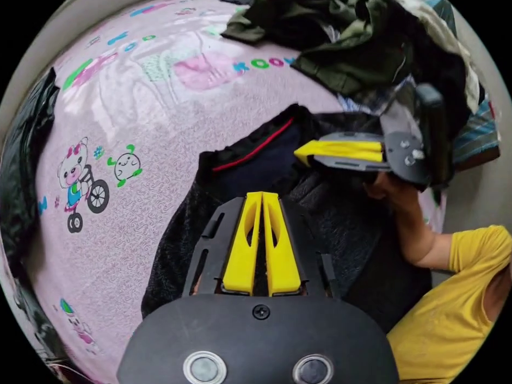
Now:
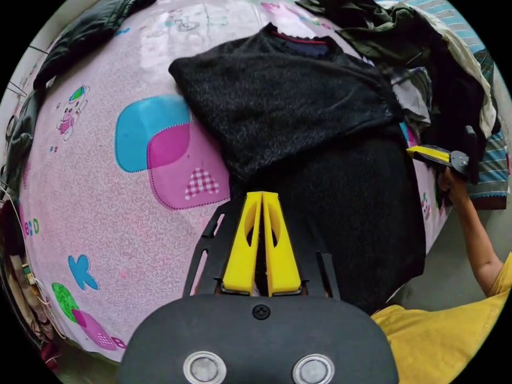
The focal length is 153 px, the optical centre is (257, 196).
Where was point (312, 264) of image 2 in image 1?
on the gripper
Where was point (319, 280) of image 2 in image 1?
on the gripper
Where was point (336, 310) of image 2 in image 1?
on the gripper
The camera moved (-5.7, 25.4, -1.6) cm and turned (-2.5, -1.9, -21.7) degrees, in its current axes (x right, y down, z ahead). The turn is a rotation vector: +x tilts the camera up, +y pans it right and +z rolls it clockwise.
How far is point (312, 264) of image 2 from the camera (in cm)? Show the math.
Match in image 1: it moves with the camera, so can't triangulate
Estimated depth ~ 6.9 cm
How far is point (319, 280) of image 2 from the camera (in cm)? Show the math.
Match in image 1: it moves with the camera, so can't triangulate
Estimated depth ~ 6.2 cm
